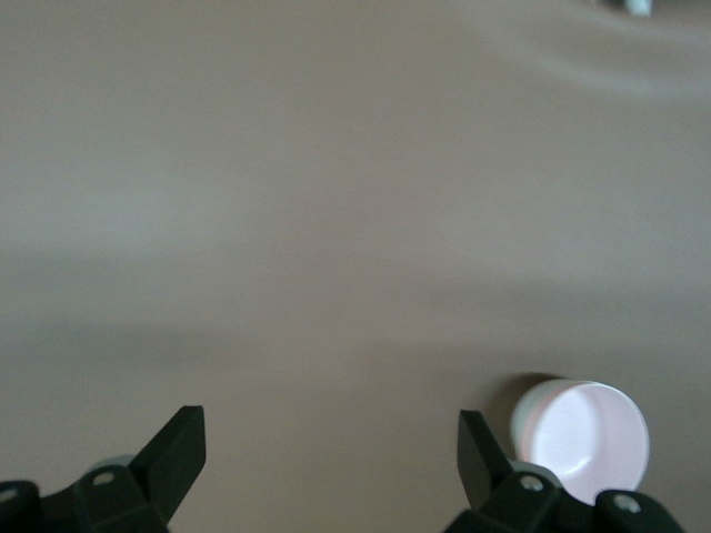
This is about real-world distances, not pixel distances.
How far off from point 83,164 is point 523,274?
439 mm

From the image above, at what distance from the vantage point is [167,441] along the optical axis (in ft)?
0.41

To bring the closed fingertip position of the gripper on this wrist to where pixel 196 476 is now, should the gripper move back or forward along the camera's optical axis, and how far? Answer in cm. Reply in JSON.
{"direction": "back", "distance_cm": 1.8}

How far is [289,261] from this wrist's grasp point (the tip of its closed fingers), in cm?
27.0

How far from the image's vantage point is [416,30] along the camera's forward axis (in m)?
0.42

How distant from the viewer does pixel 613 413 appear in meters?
0.41

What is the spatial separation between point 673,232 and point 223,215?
455mm

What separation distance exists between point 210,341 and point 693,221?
0.50 m

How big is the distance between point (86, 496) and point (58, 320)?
1.245 ft

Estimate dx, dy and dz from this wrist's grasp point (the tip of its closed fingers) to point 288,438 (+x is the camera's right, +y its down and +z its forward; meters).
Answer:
(-0.059, 0.102, 0.258)

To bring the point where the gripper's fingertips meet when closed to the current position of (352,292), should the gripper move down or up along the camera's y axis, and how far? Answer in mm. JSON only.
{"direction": "up", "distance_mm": 41}

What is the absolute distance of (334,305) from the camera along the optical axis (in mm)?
422

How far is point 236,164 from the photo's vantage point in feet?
1.35

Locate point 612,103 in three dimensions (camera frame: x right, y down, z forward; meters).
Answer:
(0.256, -0.169, 0.431)

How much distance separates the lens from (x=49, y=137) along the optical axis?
40.2cm

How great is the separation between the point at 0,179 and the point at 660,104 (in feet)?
2.13

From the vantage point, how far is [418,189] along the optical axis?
16.62 inches

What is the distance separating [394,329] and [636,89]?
0.34 metres

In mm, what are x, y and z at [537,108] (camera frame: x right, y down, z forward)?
(177, -162, 426)

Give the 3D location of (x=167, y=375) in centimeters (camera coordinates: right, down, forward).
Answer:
(-18.5, 10.1, 41.4)

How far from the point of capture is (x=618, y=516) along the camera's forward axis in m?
0.09

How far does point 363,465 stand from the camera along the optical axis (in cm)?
42.6
